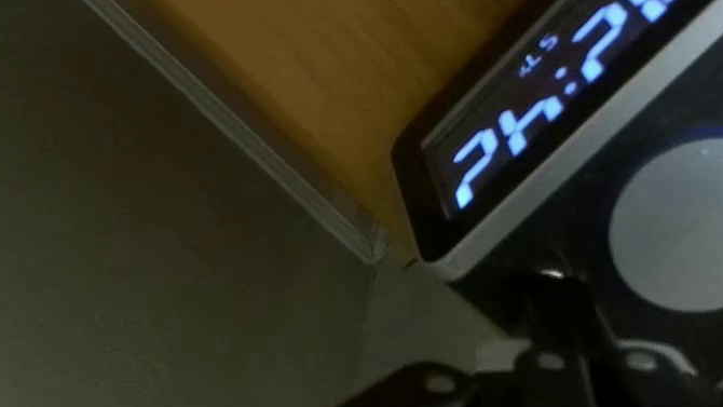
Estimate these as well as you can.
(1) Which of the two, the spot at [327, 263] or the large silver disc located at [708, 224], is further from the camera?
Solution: That's the spot at [327, 263].
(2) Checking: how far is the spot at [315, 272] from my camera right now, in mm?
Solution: It's 744 millimetres away.
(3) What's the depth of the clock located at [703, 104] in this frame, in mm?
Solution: 151 millimetres, roughly.
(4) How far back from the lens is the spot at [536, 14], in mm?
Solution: I'd say 202 millimetres.
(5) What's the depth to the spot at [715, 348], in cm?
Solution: It's about 17.1 centimetres away.
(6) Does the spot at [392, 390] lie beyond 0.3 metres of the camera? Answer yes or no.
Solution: No.
